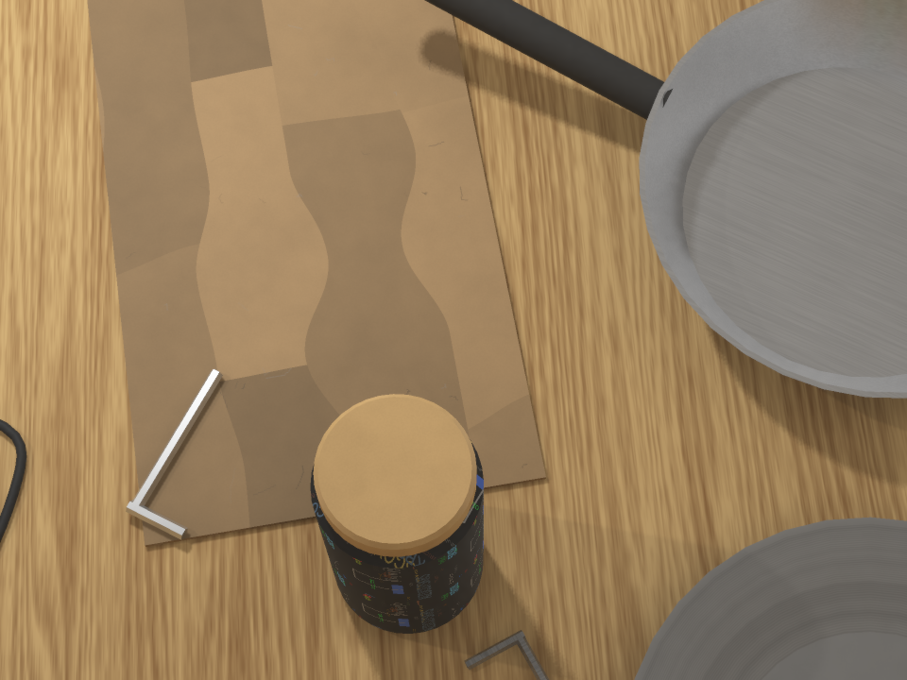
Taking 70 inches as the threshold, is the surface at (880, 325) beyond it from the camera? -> Nope
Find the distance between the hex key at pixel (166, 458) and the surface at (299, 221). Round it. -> roughly 6 inches
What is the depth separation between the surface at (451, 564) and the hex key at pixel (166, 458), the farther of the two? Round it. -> It's 5 inches farther away.
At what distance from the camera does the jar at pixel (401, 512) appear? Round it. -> Approximately 27 inches.
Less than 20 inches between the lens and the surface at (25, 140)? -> Nope
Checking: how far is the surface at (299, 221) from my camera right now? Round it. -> 36 inches.
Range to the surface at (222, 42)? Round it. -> 38 inches or so.
